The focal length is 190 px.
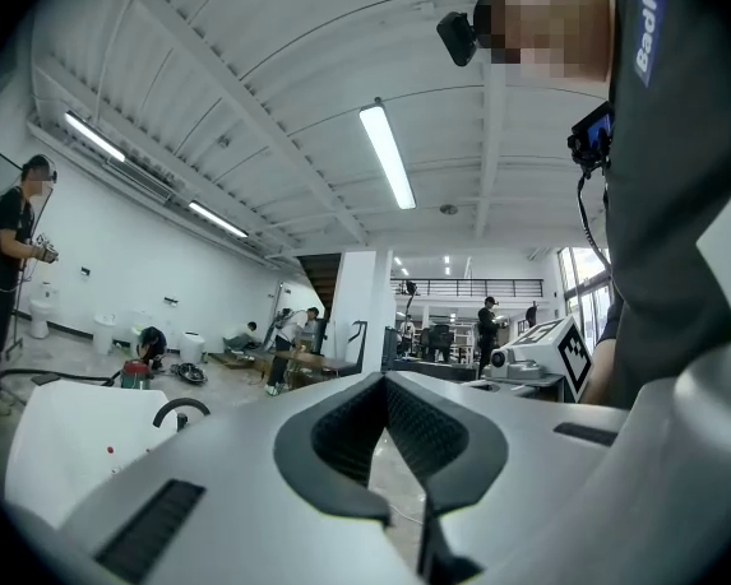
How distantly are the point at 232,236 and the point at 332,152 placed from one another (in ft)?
12.118

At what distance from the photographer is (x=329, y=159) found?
1.938 meters

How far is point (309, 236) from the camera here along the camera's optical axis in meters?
3.994

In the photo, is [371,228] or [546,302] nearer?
[371,228]

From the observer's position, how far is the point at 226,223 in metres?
2.965

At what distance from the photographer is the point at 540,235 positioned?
7.484 feet

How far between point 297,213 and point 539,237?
405.8cm

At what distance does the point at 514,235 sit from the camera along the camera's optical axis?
8.090 feet

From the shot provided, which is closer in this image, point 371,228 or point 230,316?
point 371,228

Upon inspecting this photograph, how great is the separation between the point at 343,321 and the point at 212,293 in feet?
10.586

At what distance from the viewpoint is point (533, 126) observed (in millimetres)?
982

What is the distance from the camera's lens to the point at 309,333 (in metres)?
4.682

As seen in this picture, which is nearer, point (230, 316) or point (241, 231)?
point (241, 231)

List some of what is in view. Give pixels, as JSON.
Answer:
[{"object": "faucet", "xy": [181, 409]}]

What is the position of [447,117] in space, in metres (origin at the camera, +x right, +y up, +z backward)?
(0.687, 1.527, -1.215)

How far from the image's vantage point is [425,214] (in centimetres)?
268.9

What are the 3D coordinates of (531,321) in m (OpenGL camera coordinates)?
(2.226, -0.433, -2.076)

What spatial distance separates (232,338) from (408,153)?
5276 mm
